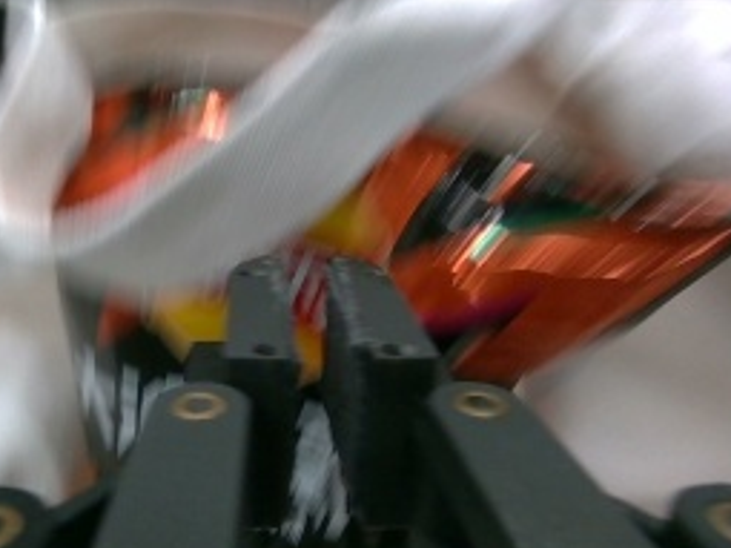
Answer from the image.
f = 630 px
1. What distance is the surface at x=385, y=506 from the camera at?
About 3.2 inches.
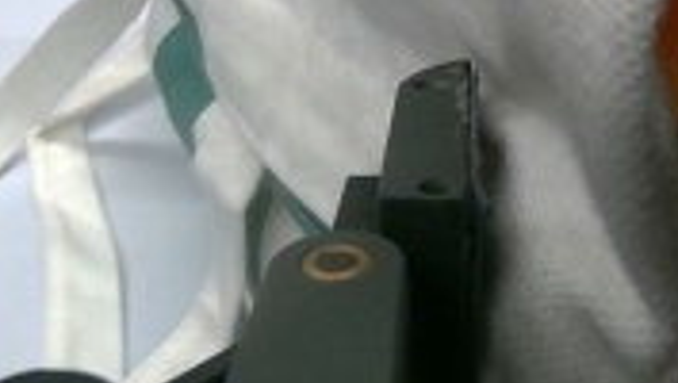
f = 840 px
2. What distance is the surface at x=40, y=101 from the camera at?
About 15.5 inches.
